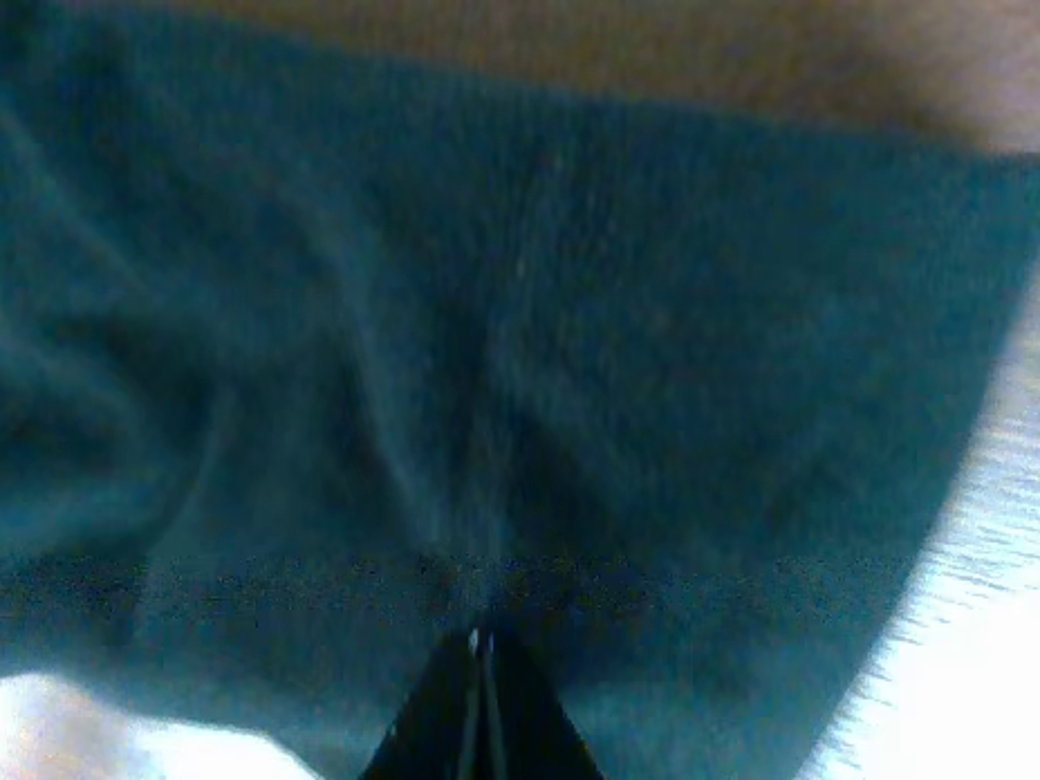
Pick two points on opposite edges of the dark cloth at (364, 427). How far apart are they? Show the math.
Physical size ≈ 14.1 cm
Endpoints: (309, 764), (424, 70)
Apparent size = √((424 - 309)² + (764 - 70)²) = 703 px
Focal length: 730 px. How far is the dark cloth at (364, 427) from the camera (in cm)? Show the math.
Depth = focal length · physical size / apparent size = 730 · 14.1 / 703 = 14.6 cm
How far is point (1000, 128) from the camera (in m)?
0.097
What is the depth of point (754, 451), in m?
0.116
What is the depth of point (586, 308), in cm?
11.9
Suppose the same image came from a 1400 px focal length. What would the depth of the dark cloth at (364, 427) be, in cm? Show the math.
Depth = focal length · physical size / apparent size = 1400 · 14.1 / 703 = 28.1 cm
